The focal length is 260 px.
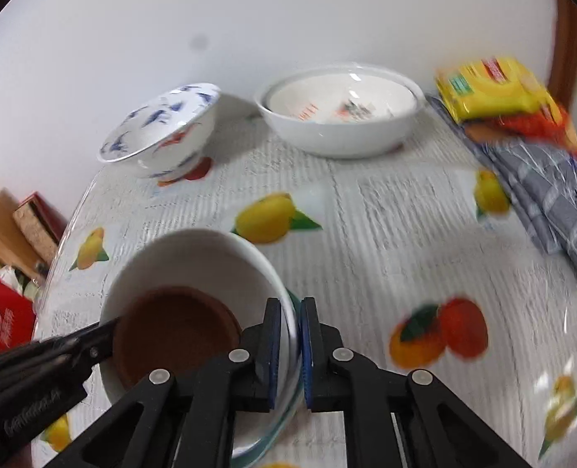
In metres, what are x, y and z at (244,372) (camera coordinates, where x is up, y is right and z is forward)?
(-0.044, -0.014, 0.072)

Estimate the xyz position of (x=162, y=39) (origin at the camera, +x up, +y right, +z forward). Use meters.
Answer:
(0.295, -0.190, 0.268)

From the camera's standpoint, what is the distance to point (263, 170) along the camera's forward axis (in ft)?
0.945

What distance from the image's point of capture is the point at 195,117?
0.780ft

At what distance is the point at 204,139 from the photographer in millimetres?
284

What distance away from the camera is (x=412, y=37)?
278 millimetres

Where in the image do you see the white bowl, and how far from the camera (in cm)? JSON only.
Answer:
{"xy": [202, 261], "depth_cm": 14.2}

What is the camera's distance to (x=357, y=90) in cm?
31.8

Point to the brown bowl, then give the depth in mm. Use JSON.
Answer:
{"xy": [177, 332], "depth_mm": 122}

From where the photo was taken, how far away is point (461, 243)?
19.1 centimetres

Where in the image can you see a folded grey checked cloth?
(564,207)

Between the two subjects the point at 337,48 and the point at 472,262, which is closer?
the point at 472,262

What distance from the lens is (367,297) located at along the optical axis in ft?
0.594

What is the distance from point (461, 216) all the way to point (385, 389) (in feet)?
0.703

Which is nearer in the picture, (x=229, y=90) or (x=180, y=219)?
(x=180, y=219)

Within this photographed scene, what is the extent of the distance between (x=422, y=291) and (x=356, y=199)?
106mm

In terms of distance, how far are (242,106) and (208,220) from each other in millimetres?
228

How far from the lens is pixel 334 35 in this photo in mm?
290

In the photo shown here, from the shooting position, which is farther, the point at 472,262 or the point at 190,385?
the point at 472,262

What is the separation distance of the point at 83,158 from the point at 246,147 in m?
0.390
